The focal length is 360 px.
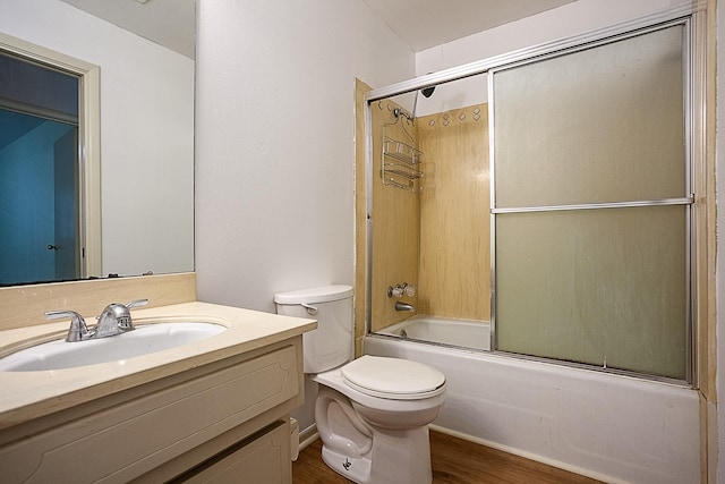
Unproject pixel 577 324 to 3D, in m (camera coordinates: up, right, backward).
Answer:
(-0.37, 0.96, -1.60)

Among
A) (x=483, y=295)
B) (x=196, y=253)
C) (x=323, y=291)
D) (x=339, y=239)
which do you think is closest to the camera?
(x=196, y=253)

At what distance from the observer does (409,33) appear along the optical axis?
255 centimetres

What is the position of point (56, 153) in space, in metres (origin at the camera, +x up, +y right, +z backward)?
(0.25, -0.85, -0.99)

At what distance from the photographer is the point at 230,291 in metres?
1.41

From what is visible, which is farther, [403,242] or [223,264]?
[403,242]

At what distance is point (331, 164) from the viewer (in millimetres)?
1940

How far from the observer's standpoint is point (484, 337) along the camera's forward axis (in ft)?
7.56

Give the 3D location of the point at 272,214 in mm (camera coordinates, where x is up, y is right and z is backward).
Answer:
(121, -402, -1590)

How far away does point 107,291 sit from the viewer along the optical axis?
1053 mm

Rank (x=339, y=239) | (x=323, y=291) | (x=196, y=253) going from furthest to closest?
(x=339, y=239) → (x=323, y=291) → (x=196, y=253)

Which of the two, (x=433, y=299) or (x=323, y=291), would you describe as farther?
(x=433, y=299)

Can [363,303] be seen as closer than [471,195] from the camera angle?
Yes

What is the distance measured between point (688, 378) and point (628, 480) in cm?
47

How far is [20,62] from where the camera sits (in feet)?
3.01

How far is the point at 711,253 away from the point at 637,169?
42 centimetres

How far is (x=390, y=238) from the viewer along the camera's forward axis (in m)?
2.40

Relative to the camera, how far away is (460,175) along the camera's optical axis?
103 inches

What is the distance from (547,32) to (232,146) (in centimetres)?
219

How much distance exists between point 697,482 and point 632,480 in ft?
0.65

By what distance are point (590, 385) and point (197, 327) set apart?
1.54 m

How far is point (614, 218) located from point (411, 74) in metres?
1.86

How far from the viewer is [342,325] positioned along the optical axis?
167 centimetres
